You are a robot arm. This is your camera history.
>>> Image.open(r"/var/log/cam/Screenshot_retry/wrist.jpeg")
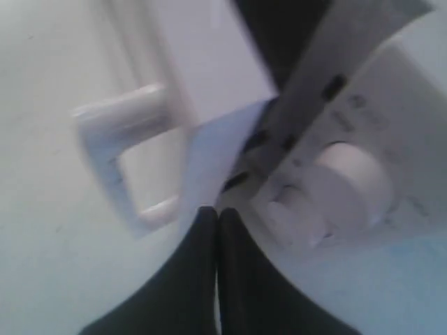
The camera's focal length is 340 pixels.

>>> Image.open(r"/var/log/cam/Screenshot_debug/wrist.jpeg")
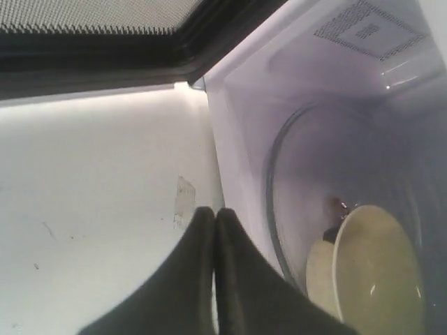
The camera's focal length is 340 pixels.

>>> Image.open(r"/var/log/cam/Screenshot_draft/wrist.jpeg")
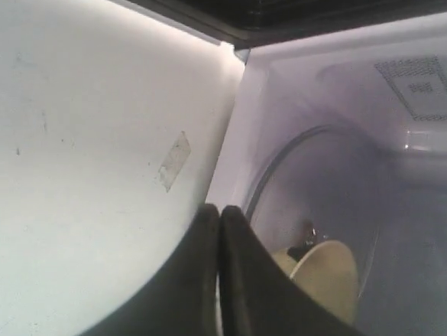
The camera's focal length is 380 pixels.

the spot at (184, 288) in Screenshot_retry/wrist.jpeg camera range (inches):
2.9
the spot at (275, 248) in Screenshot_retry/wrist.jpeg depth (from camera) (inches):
13.6
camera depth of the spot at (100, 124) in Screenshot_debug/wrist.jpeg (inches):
11.8
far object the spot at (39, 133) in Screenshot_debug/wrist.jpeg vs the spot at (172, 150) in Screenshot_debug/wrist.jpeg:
spot at (172, 150) in Screenshot_debug/wrist.jpeg
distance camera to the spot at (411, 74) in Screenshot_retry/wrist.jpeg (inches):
4.6
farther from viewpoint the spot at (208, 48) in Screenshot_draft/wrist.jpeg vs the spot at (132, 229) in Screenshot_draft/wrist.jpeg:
spot at (208, 48) in Screenshot_draft/wrist.jpeg
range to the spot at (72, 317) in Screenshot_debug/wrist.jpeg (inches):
9.1
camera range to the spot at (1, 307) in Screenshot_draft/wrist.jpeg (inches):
9.3
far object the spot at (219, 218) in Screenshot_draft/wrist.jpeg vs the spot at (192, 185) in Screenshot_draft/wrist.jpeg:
spot at (192, 185) in Screenshot_draft/wrist.jpeg
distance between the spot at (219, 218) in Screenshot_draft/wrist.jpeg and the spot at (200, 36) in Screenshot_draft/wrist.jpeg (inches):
10.5
